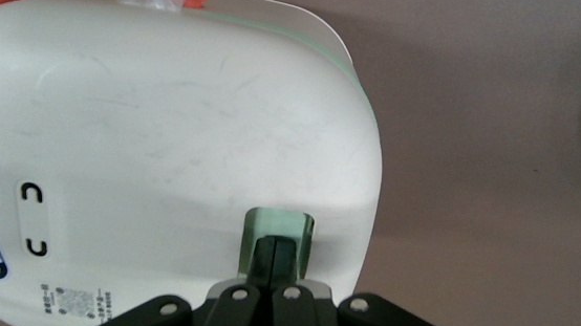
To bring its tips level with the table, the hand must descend 0.18 m.
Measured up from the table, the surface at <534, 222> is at 0.00 m.
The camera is 0.31 m above the table.
